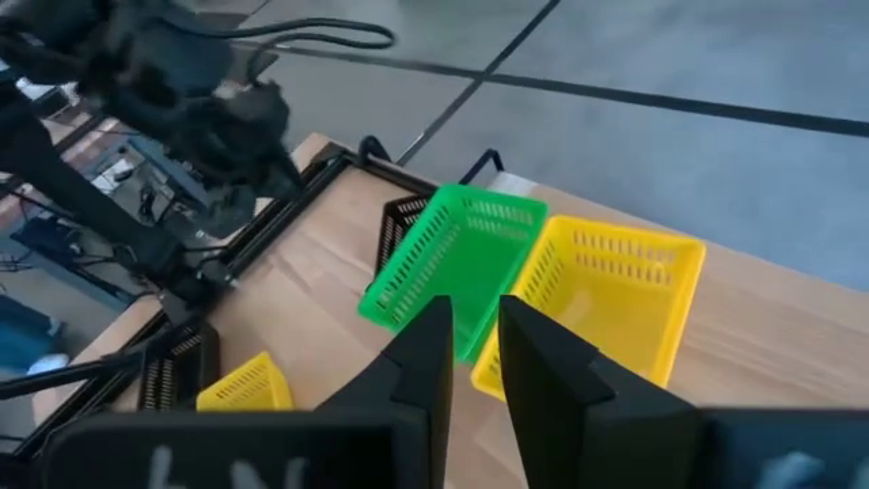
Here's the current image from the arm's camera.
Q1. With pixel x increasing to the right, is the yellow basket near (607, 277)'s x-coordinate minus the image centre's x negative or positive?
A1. positive

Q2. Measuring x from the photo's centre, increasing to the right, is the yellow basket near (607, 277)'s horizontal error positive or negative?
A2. positive

